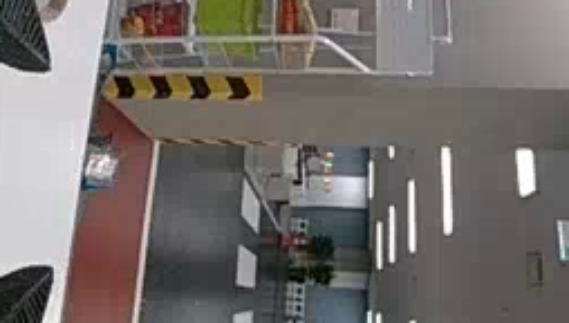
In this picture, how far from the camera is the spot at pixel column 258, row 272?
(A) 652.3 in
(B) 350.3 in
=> B
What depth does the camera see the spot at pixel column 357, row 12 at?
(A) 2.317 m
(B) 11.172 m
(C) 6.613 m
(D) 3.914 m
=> A
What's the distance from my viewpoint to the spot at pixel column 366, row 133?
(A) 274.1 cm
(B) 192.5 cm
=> A
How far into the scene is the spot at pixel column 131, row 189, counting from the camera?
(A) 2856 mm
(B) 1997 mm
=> A
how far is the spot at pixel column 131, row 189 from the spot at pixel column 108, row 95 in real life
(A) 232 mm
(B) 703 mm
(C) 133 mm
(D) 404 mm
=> B
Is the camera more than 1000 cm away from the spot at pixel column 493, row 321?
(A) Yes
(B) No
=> B
